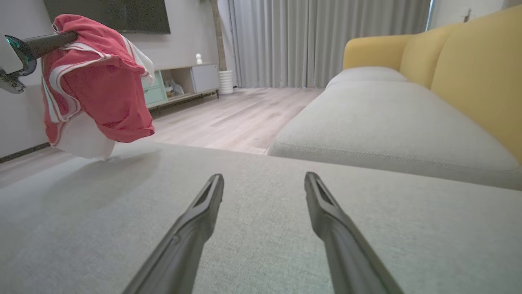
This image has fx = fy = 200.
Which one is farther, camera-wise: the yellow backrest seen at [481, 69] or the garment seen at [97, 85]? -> the yellow backrest
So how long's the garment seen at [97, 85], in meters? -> 0.228 m
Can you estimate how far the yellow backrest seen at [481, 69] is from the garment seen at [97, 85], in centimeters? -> 106.8 cm
